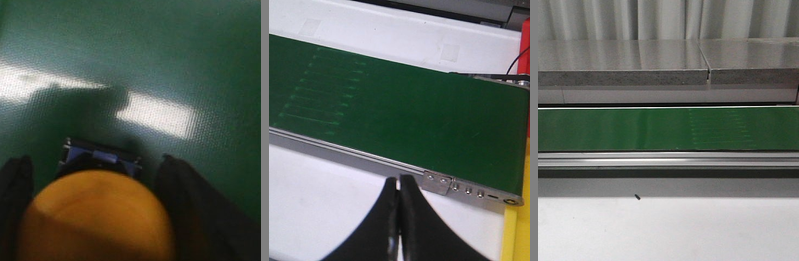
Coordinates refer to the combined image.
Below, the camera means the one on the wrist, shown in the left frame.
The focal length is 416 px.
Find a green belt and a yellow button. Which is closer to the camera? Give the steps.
Green belt: pixel (204, 76), depth ≈ 17.0 cm
Yellow button: pixel (94, 243), depth ≈ 9.6 cm
Compare the depths: 9.6 < 17.0
Closer: yellow button
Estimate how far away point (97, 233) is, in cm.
9.7
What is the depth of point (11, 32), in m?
0.170
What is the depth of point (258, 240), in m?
0.079
